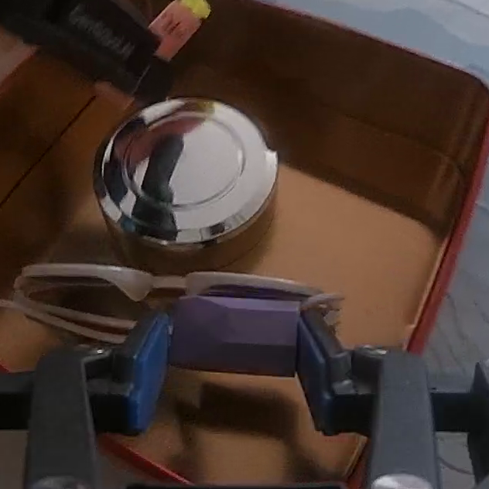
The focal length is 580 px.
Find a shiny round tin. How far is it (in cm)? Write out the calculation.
Pixel: (186, 179)
Edge pixels: (95, 161), (275, 188)
Size in the image = sqrt((275 - 95)^2 + (188 - 161)^2) = 182 px
True size: about 7.5 cm
Distance from the camera = focal length * true size / size in the image = 580 * 7.5 / 182 = 23.9 cm
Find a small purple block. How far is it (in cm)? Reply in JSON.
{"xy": [235, 334], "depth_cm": 14.4}
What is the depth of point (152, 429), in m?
0.20
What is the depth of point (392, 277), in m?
0.23
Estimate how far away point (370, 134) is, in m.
0.27
